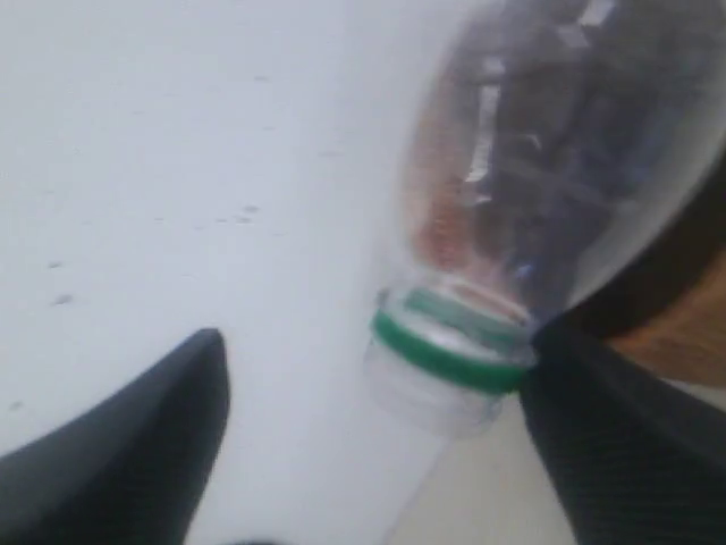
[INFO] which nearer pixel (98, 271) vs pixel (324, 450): pixel (98, 271)
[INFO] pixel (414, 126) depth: 433 millimetres
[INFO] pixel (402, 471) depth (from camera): 610 millimetres
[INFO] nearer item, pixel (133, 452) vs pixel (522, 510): pixel (133, 452)
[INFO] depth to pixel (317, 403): 519 millimetres
